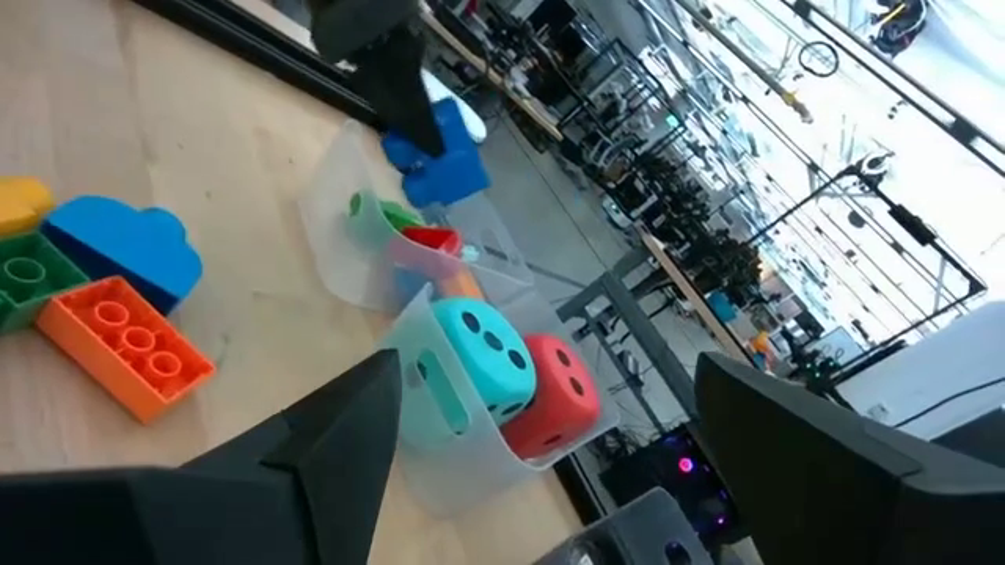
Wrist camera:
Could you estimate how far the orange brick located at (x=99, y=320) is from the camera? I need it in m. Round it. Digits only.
0.22
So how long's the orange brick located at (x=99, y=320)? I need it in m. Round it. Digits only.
0.06
